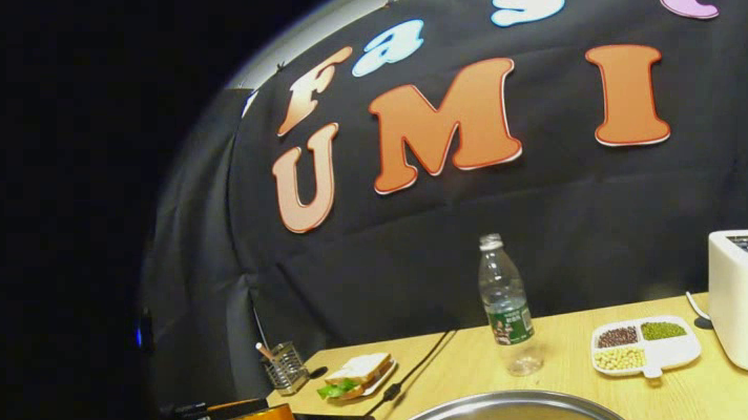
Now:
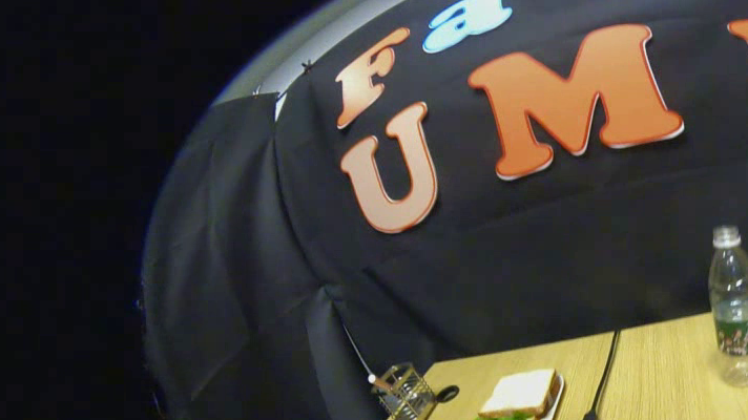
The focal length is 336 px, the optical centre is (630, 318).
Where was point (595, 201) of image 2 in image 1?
[443, 215]
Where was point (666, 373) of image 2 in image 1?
[470, 362]
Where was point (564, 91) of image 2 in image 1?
[433, 120]
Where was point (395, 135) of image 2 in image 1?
[312, 149]
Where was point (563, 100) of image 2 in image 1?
[431, 128]
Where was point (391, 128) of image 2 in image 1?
[311, 142]
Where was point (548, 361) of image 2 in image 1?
[394, 350]
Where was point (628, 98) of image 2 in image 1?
[480, 126]
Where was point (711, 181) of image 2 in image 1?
[540, 199]
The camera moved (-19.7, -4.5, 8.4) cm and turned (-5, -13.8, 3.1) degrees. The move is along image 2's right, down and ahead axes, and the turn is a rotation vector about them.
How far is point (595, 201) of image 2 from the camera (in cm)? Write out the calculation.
In image 1: (443, 215)
Lens distortion: too large to triangulate
Depth ≈ 58.6 cm
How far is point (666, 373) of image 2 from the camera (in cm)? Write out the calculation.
In image 1: (470, 362)
Lens distortion: too large to triangulate
Depth ≈ 49.9 cm
